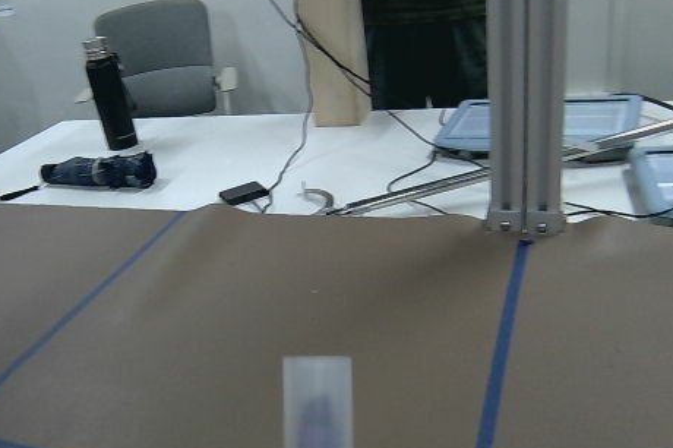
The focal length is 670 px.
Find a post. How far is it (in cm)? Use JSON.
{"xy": [524, 82], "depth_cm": 57.8}
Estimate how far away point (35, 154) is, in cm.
150.3
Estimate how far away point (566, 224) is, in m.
0.645
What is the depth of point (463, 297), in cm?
57.4
